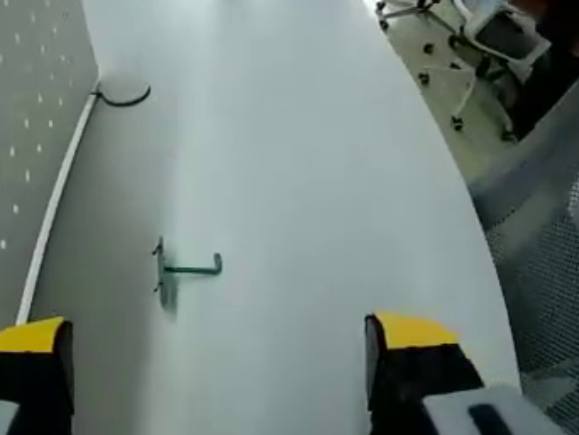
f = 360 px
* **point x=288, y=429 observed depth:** 18.8 cm
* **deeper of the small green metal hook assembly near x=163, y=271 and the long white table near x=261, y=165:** the long white table
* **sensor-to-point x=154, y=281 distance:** 22.2 cm
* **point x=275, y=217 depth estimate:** 26.4 cm
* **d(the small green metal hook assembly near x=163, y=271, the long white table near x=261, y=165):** 11.8 cm
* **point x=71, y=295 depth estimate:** 20.3 cm
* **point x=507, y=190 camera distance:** 28.4 cm
